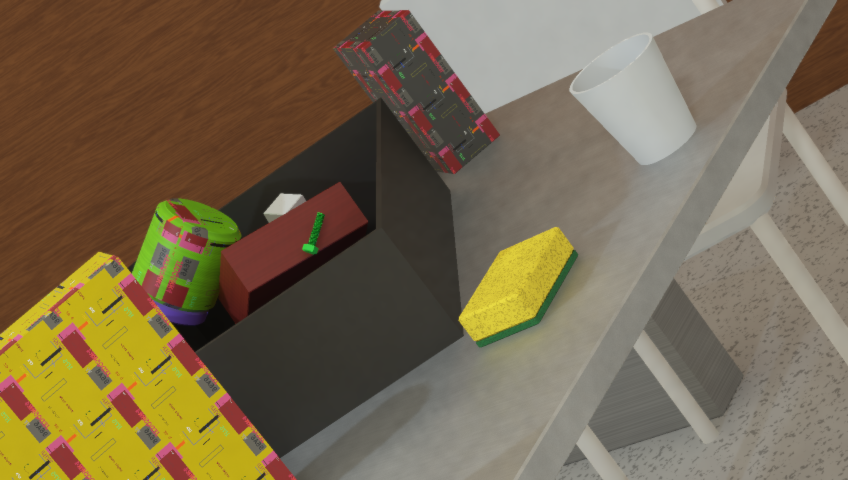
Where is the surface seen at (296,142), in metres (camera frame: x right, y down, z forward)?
(-0.257, -0.197, 4.836)

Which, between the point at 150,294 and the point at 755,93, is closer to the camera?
the point at 755,93

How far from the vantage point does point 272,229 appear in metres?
2.25

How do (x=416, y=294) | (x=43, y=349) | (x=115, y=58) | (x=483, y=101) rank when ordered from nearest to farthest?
(x=43, y=349) → (x=416, y=294) → (x=483, y=101) → (x=115, y=58)

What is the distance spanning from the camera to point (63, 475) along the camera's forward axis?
5.422 feet

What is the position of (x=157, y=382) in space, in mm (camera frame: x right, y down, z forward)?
(-186, 100, 1673)

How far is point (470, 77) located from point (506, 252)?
4.769 ft

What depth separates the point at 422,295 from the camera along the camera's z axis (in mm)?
2022

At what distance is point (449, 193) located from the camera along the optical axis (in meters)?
2.40

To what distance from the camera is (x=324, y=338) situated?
2.03 m

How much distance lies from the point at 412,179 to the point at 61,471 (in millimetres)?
690

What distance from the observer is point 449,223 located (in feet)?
7.53

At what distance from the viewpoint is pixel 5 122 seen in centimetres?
493.5

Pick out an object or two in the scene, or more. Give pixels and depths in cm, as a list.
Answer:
- jar [184,258]: 227.8 cm

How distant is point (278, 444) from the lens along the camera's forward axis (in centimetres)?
206.5

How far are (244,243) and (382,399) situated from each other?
280 mm

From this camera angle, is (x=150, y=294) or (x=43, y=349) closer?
(x=43, y=349)

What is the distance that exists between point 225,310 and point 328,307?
43.8cm
